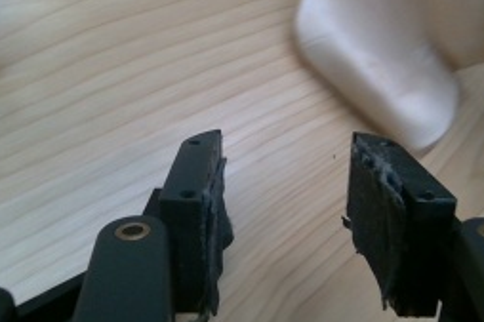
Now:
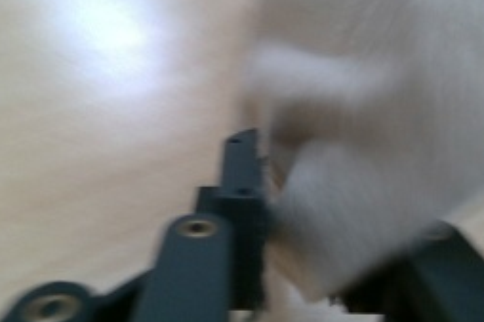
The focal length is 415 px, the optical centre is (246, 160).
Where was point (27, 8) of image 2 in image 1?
out of view
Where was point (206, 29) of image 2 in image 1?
out of view
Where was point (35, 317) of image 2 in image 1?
on the gripper
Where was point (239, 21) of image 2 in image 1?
out of view
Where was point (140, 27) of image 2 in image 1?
out of view
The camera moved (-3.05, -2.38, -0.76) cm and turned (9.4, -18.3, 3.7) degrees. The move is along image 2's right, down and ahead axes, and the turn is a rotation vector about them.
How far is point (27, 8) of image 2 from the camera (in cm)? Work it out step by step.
In image 1: out of view, so can't triangulate
Depth ≈ 20.4 cm
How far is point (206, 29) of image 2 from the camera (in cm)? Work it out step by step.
In image 1: out of view, so can't triangulate
Depth ≈ 20.6 cm
